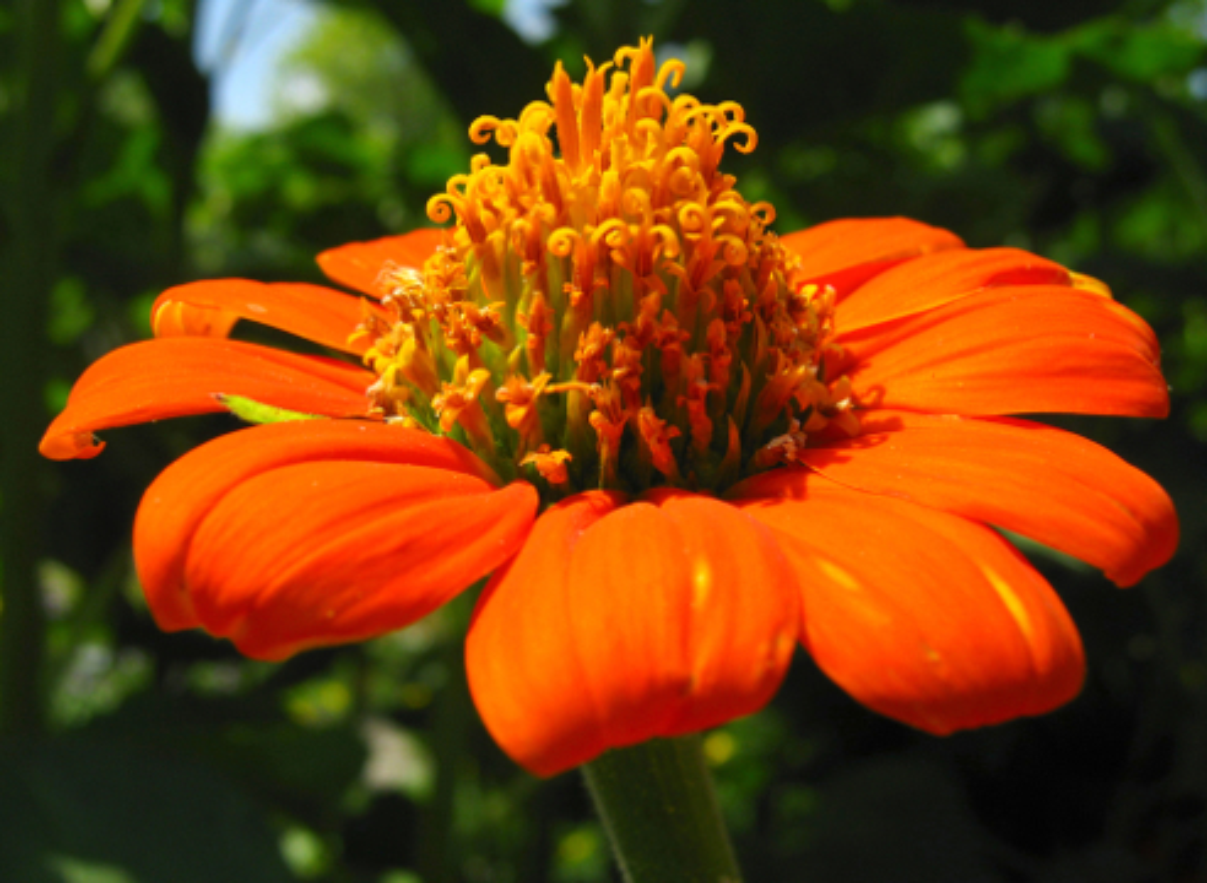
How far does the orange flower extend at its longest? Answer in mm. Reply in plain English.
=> Roughly 69 mm at its longest.
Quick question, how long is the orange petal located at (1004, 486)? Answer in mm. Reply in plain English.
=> About 25 mm, I think.
